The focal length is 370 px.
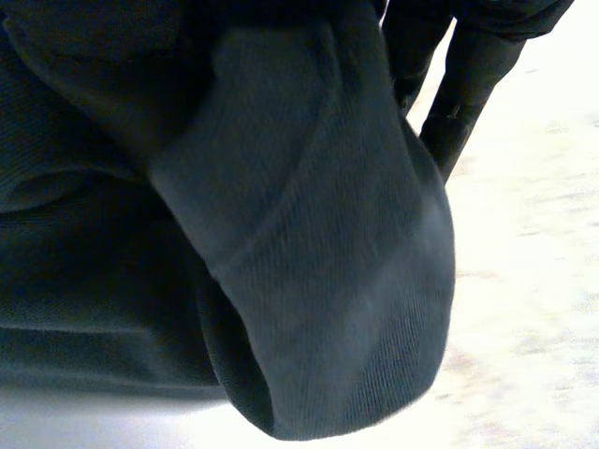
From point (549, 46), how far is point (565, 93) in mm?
79

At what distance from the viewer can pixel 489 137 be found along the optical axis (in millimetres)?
570

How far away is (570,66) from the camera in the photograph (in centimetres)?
55.3

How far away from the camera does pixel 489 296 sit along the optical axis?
54.6cm

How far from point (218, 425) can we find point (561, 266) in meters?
0.51

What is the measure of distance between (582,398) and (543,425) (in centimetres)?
6.4

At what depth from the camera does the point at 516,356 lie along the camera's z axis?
529 millimetres

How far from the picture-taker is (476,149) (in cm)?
57.2

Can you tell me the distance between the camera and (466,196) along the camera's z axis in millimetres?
568

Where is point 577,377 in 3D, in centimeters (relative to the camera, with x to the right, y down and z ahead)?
(39.1, 21.7, 50.8)

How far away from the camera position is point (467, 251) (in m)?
0.56

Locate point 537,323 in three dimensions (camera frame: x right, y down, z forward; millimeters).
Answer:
(348, 147, 527)

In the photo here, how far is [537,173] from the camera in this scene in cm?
54.8

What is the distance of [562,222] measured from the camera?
0.53 meters

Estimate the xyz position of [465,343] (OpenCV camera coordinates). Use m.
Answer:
(0.253, 0.182, 0.546)

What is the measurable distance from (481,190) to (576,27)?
0.29 metres

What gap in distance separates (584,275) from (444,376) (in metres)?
0.25

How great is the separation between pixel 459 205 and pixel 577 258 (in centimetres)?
17.7
